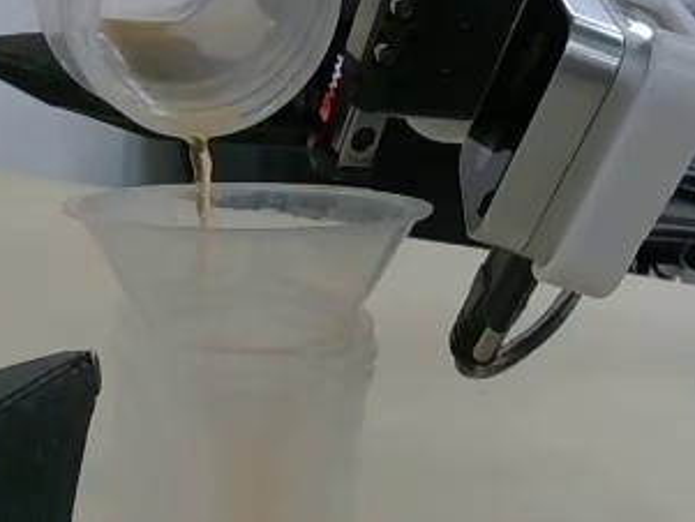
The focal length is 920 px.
The depth of the point at (592, 137) is 15.6 centimeters.
The distance from the camera to the point at (220, 1) comes out to 18.2 centimeters.
In camera coordinates, the point at (645, 190) has a depth of 16.0 centimeters.
Seen from the camera, the point at (502, 88) lies at a depth of 16.8 centimeters.
The z-distance from the camera to the point at (518, 248) is 17.0 centimeters.
The point at (414, 84) lies at roughly 16.6 centimeters from the camera.
